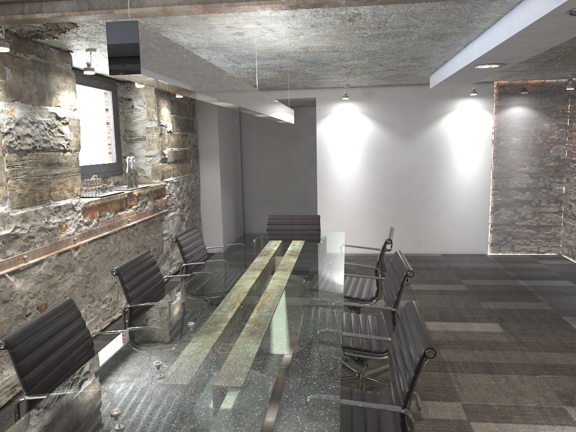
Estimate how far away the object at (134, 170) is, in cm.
480.2
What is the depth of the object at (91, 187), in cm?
411.5
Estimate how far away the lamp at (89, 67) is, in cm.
351.7
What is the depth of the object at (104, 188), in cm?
433.2
